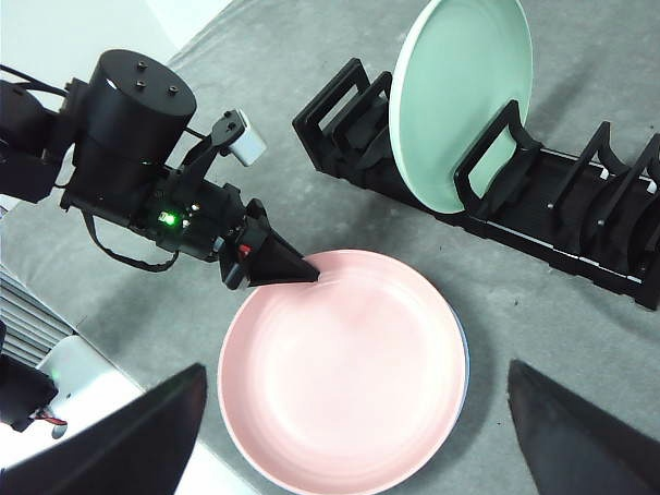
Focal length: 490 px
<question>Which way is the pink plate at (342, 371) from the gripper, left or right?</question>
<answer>Left</answer>
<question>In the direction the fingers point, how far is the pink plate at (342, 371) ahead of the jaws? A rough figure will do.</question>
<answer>27 cm</answer>
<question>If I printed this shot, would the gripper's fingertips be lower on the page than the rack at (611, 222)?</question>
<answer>Yes</answer>
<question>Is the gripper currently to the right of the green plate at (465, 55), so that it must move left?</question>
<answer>No</answer>
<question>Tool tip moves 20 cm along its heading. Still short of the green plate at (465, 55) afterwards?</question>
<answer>Yes</answer>
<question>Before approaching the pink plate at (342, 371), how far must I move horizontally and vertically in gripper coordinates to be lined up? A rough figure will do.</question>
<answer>1 cm left; 18 cm down</answer>
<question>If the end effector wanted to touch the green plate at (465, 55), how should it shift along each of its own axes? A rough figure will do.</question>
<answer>10 cm right; 8 cm up; 37 cm forward</answer>
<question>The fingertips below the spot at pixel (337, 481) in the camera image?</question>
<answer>No</answer>
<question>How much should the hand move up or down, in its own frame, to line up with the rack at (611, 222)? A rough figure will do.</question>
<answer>4 cm down</answer>
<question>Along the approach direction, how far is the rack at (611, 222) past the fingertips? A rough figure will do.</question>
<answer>27 cm</answer>
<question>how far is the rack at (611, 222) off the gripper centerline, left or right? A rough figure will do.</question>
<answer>20 cm right</answer>
